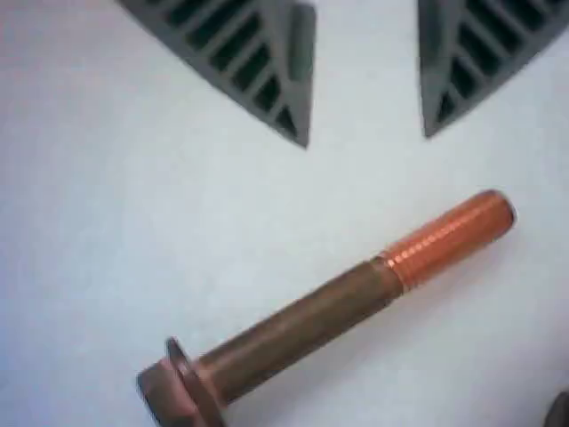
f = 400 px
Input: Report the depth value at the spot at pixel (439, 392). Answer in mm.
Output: 228 mm.
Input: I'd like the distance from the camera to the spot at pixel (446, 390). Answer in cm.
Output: 22.7 cm.
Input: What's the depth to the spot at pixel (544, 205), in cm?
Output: 18.6 cm.
